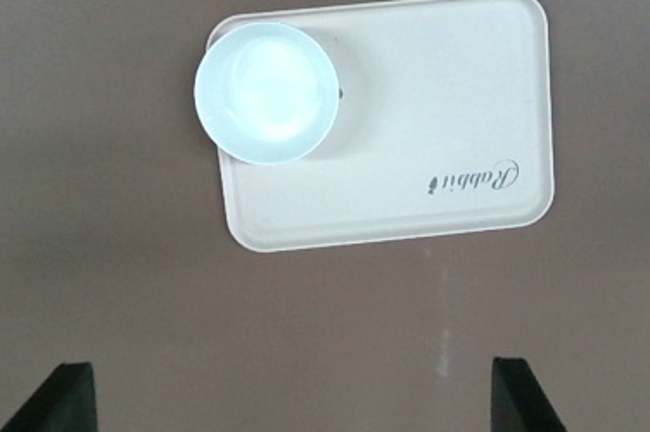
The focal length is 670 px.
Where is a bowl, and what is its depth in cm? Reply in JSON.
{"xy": [267, 78], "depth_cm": 58.7}
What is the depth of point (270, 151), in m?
0.580
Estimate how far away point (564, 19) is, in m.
0.607
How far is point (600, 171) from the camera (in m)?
0.632
